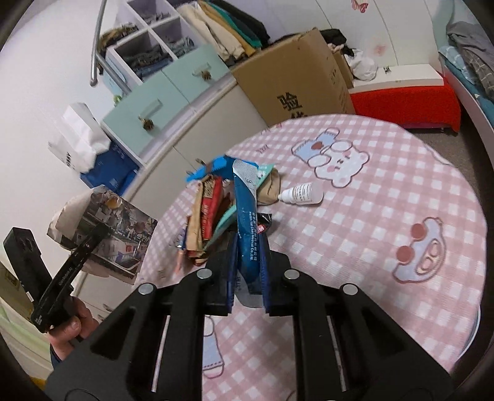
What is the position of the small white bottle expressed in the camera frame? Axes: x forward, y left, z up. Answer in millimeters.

(213, -67, -5)

